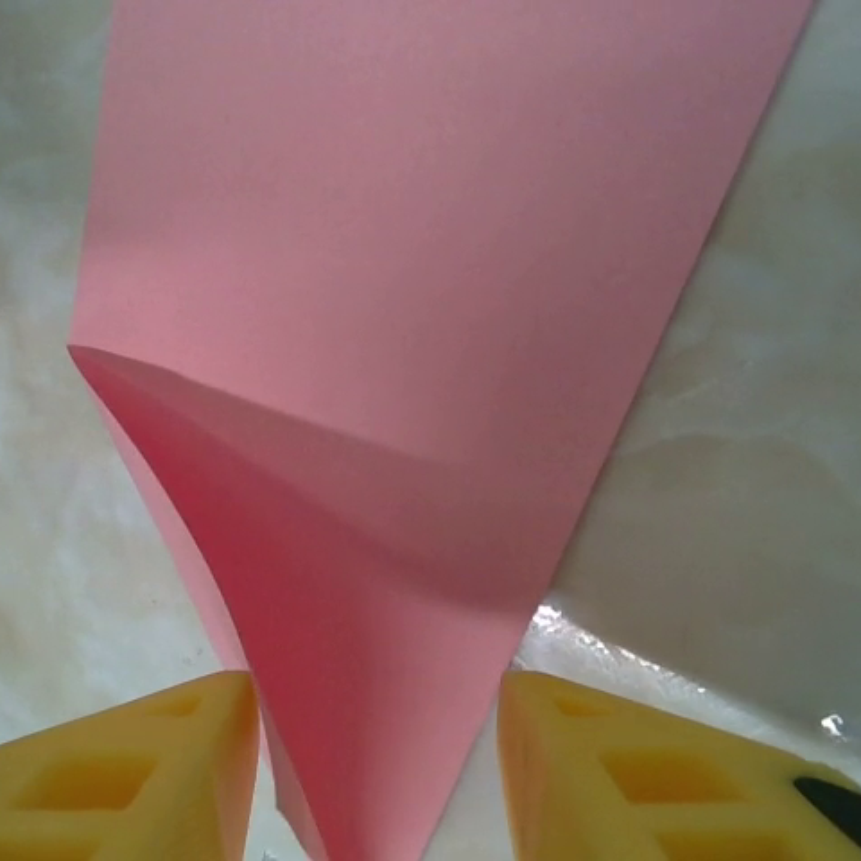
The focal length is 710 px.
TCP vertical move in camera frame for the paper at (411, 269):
up
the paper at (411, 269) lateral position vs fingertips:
right 0.5 cm
